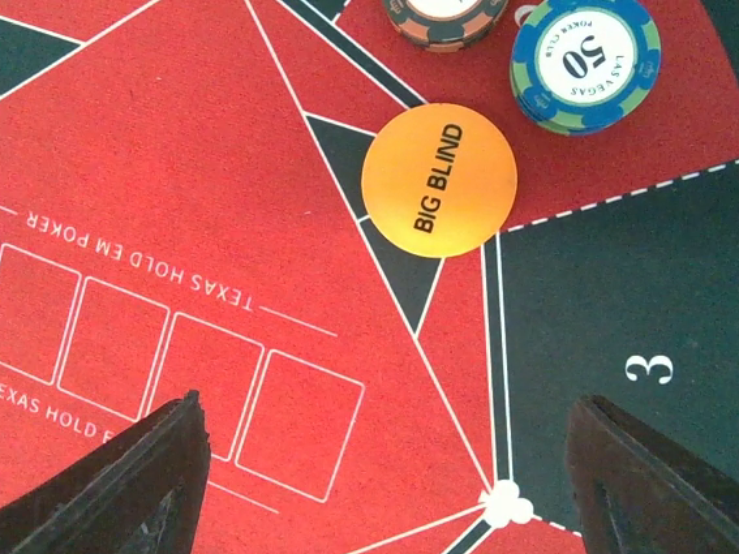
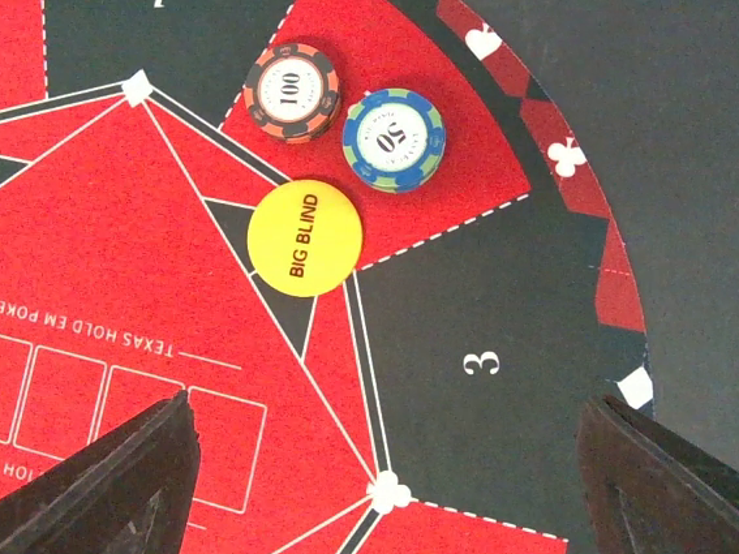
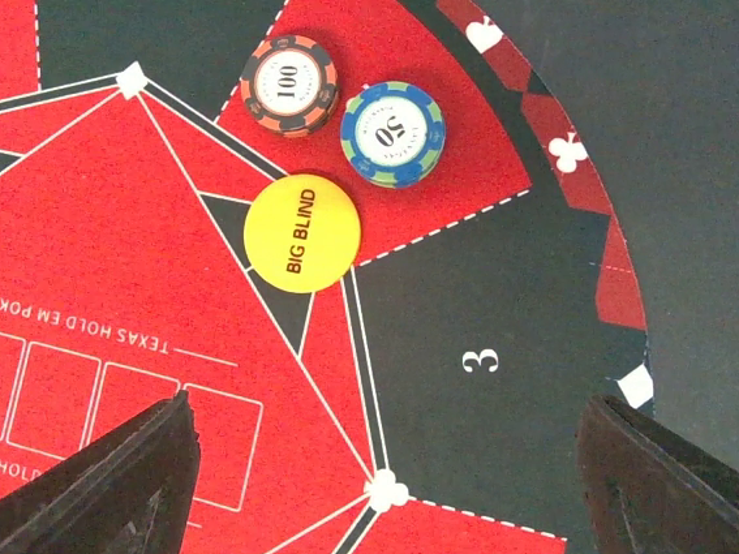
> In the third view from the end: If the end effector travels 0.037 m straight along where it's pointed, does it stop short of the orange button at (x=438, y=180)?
yep
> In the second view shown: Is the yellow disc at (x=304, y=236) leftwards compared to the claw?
yep
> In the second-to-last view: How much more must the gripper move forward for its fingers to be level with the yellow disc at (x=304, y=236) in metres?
0.119 m.
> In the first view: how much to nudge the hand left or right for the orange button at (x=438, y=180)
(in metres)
Estimate: 0.017 m right.
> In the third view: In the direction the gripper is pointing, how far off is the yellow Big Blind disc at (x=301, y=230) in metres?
0.117 m ahead.
